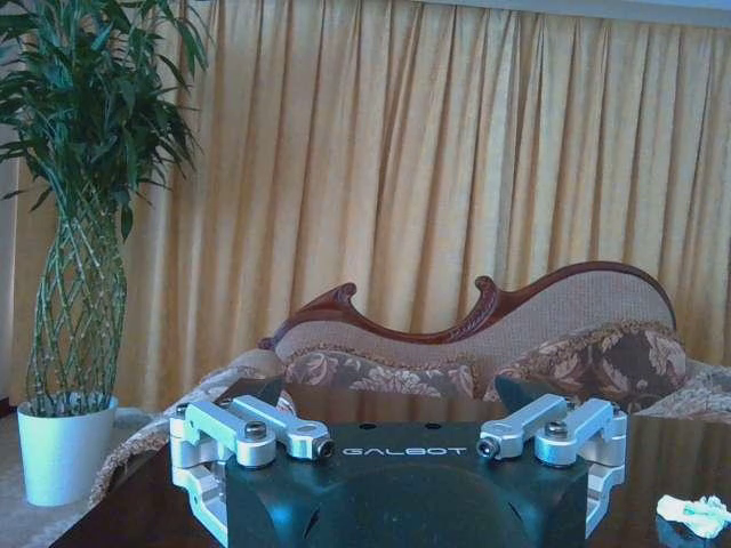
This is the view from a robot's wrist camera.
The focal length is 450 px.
- depth of the potted plant near (72, 297)
Give it in metres.
- Approximately 1.67 m.
- Tell me the distance from the viewpoint to the scrap near (693, 515). Give it in metres.
- Roughly 0.38 m from the viewpoint.
- depth check: pixel (54, 300) beyond pixel (665, 201)? Reply YES or NO.
- NO
